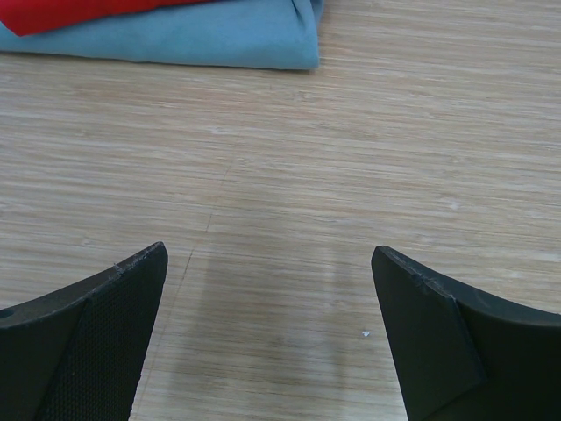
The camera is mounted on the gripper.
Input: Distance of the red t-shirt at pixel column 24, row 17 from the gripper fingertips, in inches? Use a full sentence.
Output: The red t-shirt at pixel column 24, row 17 is located 8.9 in from the end effector's fingertips.
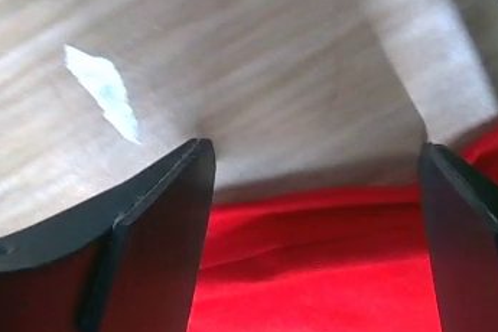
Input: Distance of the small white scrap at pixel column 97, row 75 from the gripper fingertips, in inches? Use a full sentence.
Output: The small white scrap at pixel column 97, row 75 is located 2.3 in from the end effector's fingertips.
